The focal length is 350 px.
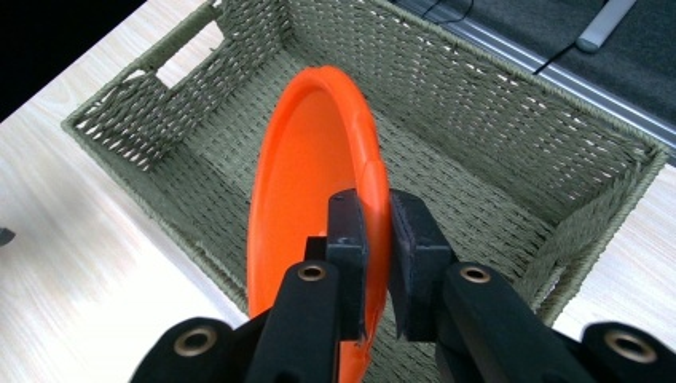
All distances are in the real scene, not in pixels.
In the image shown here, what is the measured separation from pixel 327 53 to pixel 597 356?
41.9 centimetres

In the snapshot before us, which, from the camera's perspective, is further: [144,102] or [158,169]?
[158,169]

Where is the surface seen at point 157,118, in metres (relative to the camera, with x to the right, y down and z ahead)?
(-0.187, -0.075, 0.358)

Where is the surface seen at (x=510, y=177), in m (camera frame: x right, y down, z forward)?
(0.174, -0.013, 0.347)

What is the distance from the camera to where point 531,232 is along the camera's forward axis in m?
0.327

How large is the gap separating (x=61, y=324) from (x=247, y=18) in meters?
0.376

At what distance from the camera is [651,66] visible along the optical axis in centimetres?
110.6

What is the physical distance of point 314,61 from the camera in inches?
16.68

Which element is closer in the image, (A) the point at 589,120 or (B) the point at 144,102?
(A) the point at 589,120

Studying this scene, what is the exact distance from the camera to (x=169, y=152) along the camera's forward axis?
40.0cm

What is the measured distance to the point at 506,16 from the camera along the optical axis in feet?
4.377

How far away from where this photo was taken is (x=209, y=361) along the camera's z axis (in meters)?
0.052

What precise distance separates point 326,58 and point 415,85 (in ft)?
0.427

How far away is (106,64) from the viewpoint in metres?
0.476

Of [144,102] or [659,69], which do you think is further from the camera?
[659,69]

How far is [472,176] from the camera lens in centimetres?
35.3

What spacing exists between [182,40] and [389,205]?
316mm
